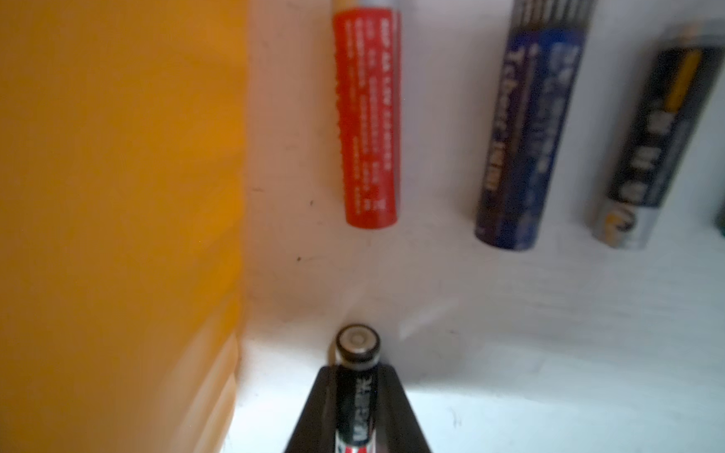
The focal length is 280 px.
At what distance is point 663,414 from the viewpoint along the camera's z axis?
9.1cm

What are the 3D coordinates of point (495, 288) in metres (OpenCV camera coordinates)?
(0.037, 0.016, 0.080)

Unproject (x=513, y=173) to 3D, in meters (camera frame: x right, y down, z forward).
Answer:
(0.031, -0.010, 0.059)

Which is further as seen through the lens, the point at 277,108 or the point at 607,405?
the point at 607,405

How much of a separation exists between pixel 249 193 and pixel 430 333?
6.6cm

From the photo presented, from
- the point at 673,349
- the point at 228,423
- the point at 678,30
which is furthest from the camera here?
the point at 228,423

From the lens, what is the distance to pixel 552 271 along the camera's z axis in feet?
0.252

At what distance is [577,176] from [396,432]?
70 mm

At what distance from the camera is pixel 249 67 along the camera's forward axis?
2.54 inches

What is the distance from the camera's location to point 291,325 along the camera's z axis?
3.57 inches

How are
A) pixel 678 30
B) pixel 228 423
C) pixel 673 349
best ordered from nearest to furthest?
pixel 678 30, pixel 673 349, pixel 228 423

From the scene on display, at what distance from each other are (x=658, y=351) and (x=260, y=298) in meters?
0.117

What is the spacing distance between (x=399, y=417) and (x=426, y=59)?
0.079 metres

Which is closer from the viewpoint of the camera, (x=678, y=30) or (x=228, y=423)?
(x=678, y=30)

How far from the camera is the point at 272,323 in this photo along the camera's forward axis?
9.1 centimetres

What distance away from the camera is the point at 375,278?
0.082m

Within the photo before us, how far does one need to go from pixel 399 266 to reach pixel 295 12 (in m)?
0.063

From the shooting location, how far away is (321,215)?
7.7cm

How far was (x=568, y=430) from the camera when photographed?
0.316 feet

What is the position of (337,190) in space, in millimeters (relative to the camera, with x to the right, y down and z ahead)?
(-7, -9, 74)

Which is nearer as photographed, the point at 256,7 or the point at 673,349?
the point at 256,7

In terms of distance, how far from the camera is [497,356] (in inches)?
3.48
